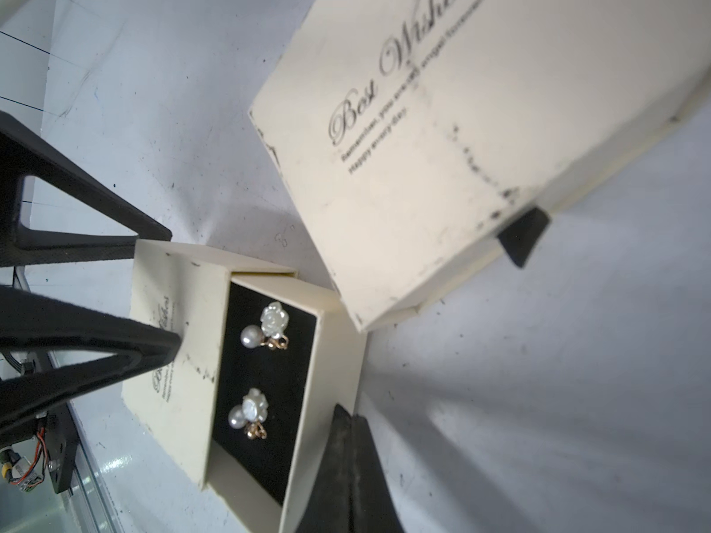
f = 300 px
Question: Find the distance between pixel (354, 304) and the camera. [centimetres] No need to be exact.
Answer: 7 cm

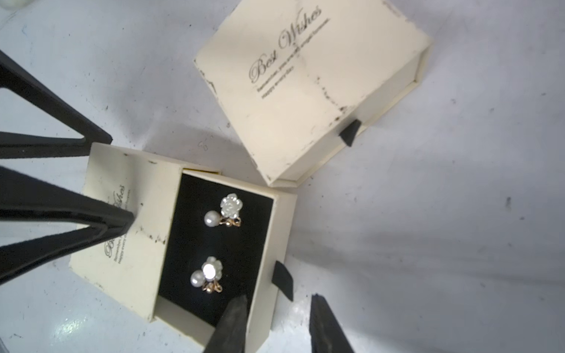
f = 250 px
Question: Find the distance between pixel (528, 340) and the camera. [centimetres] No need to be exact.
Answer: 10 cm

